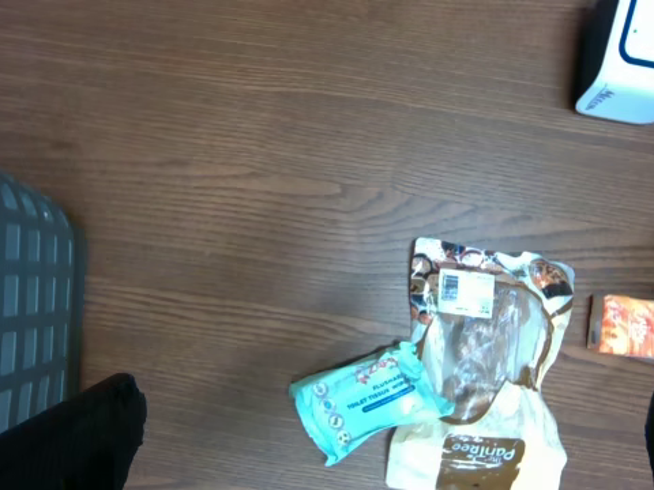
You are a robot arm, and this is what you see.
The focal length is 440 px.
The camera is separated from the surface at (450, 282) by 39 centimeters.
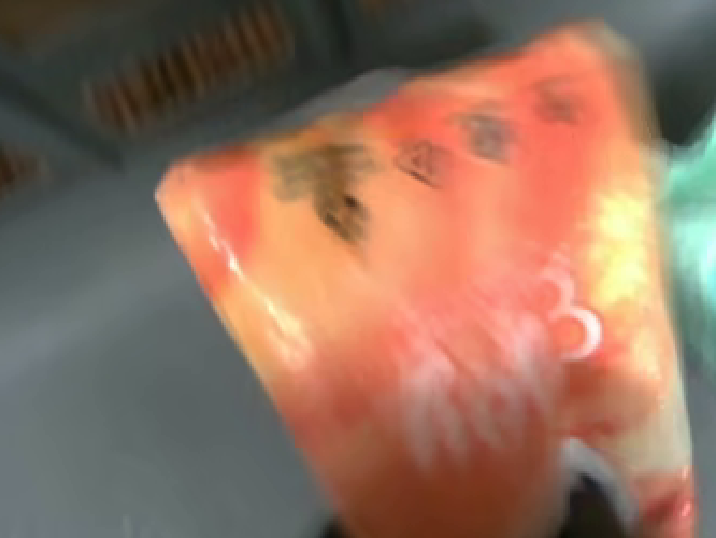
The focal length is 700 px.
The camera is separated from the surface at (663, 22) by 10 centimeters.
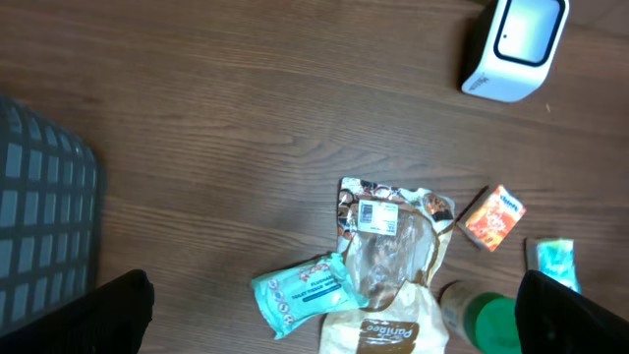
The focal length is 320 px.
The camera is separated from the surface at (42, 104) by 40 centimeters.
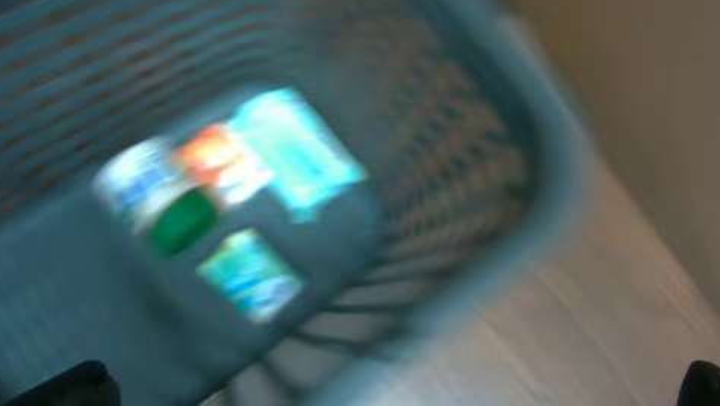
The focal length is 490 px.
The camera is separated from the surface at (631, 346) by 56 centimeters.
